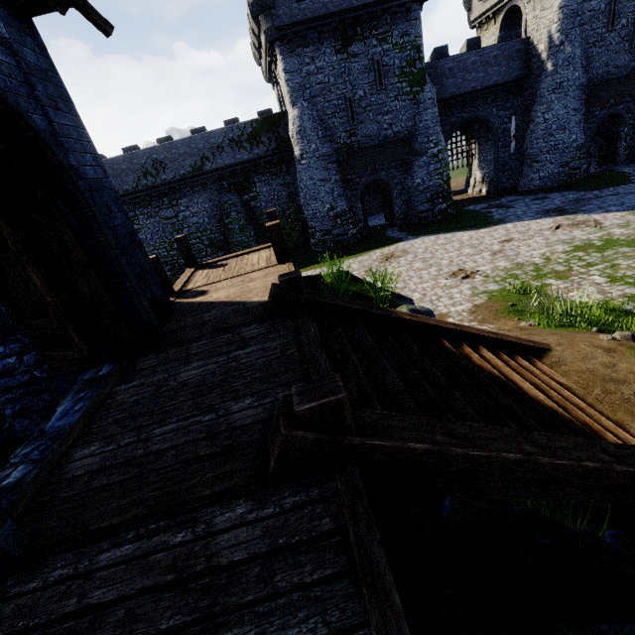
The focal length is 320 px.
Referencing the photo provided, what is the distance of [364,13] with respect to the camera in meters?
20.2

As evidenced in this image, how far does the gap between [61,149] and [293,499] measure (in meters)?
5.51

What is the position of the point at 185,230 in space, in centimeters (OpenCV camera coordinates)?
(-1128, -740, 2705)

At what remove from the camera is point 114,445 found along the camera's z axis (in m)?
3.19

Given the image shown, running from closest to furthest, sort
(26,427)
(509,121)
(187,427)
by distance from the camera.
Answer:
1. (187,427)
2. (26,427)
3. (509,121)

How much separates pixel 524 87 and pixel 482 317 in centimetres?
2757

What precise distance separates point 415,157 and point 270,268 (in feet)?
71.2

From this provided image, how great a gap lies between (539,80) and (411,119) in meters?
11.6

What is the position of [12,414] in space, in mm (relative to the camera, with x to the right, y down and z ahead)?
(-5330, 1690, 5547)

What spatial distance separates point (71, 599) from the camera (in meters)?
1.97

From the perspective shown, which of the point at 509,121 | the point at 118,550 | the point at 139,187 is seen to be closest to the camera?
the point at 118,550

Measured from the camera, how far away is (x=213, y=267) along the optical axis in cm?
1006

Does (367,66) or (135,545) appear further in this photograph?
(367,66)

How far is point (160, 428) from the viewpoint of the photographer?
3.27 metres

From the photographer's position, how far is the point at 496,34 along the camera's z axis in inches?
1096

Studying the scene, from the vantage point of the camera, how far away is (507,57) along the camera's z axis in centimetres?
2516

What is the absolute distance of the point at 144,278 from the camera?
18.8 feet

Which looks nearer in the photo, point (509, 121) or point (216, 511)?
point (216, 511)

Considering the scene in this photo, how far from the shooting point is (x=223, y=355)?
432cm

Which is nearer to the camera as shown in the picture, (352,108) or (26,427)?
(26,427)

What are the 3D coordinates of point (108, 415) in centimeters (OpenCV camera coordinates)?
(-244, 114, 372)

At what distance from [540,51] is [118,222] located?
33.7 m

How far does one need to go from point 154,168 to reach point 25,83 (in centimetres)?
2369
